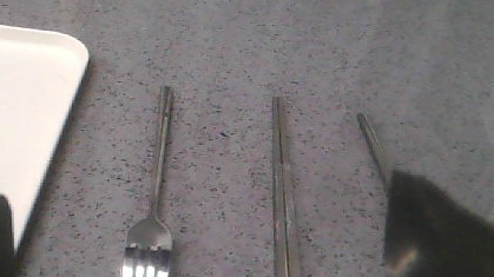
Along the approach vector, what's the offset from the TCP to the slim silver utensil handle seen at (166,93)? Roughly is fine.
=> approximately 29 cm
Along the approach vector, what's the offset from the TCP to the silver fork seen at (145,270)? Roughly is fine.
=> approximately 14 cm
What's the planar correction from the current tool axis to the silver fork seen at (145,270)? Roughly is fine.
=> left 3 cm, then down 13 cm
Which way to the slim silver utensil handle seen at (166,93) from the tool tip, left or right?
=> left
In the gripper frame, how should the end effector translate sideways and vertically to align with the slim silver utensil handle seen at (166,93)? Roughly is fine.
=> left 2 cm, then down 9 cm
